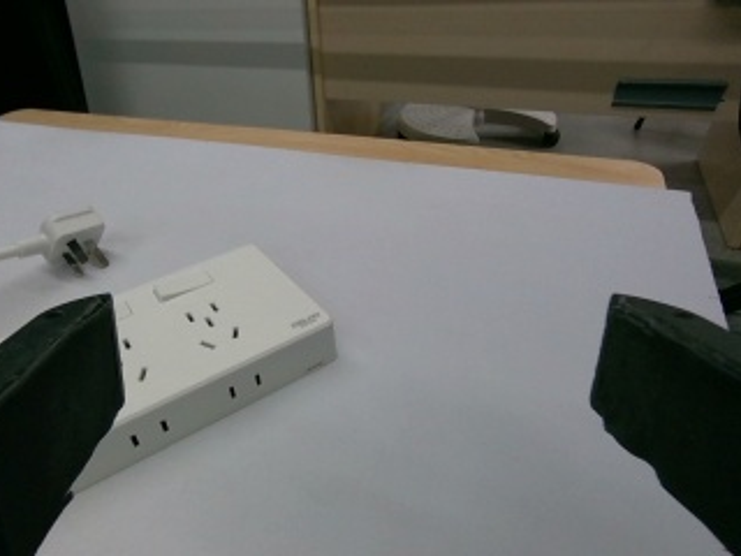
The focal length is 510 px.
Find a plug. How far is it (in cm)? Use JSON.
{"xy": [70, 230], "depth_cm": 30.9}
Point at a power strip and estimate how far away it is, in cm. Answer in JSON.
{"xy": [225, 332], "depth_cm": 23.1}
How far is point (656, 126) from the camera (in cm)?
194.6
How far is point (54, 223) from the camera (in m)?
0.306
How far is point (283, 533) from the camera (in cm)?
17.7
